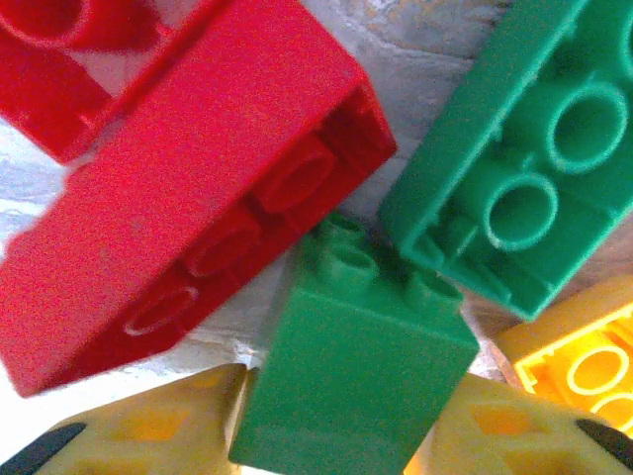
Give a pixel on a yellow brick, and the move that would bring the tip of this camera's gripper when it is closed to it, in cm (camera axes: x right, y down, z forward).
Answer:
(593, 367), offset (5.9, -0.6, -0.8)

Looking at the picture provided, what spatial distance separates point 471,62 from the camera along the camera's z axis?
76 mm

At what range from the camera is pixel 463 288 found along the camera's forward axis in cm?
9.6

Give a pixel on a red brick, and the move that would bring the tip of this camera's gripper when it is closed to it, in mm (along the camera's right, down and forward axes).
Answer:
[189, 228], offset (-18, -36, -45)

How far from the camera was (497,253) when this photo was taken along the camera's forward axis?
74mm

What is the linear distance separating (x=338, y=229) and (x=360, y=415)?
33 mm

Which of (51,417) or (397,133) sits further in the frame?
(51,417)

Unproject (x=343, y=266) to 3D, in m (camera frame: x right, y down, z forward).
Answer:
(0.003, 0.004, 0.058)

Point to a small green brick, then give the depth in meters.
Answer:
(361, 380), 0.062 meters

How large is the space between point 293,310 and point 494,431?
0.046m

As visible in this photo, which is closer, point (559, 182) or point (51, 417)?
point (559, 182)

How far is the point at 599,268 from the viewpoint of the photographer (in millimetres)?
98

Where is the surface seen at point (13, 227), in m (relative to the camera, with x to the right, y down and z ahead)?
(-0.064, -0.002, 0.080)

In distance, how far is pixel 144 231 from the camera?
0.048 metres

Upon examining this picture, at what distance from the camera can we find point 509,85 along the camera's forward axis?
61 mm

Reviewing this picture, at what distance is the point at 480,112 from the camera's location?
6.5 cm

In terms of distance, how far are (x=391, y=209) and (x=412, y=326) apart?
27mm

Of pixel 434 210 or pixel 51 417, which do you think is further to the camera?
pixel 51 417

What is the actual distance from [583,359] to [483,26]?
0.074m

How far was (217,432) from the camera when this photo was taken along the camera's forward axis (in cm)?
6.6
